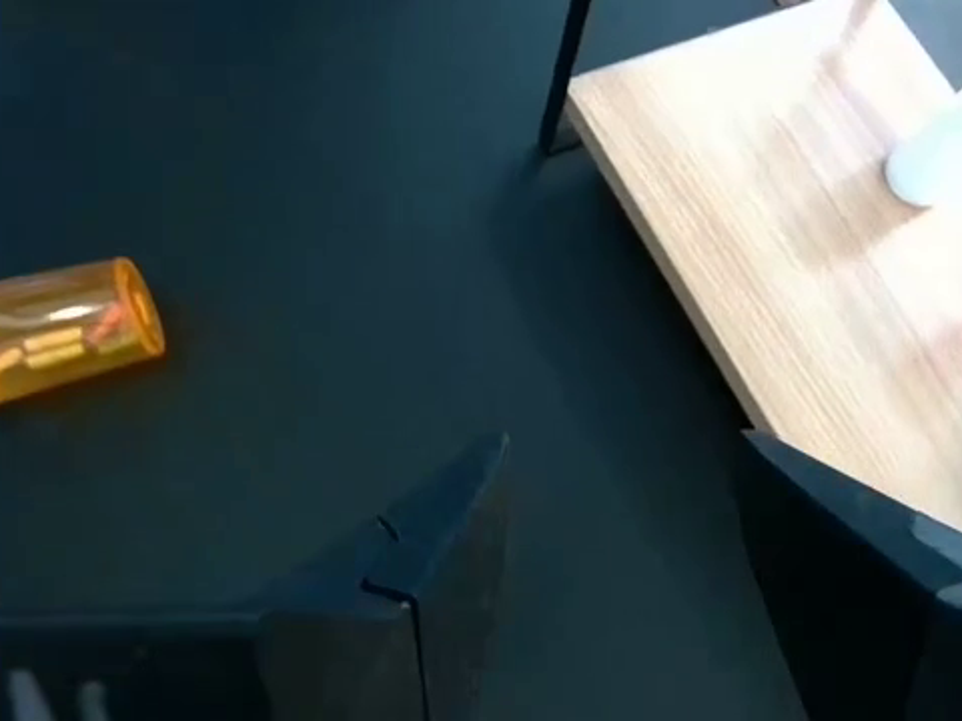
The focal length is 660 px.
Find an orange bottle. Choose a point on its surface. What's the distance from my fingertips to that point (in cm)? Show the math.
Where the fingertips would meet: at (639, 467), depth ~ 10.9 cm
Orange bottle: at (39, 331), depth ~ 23.1 cm
Ahead = object depth - fingertip depth = 23.1 - 10.9 = 12.2 cm
Right of the fingertips ~ -20.3 cm
Down from the fingertips ~ -2.7 cm
Total distance = sqrt(ahead**2 + right**2 + down**2) = sqrt(12.2**2 + (-20.3)**2 + (-2.7)**2) = 23.8 cm
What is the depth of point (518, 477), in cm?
27.9
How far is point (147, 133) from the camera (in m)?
0.293
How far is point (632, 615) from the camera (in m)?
0.272
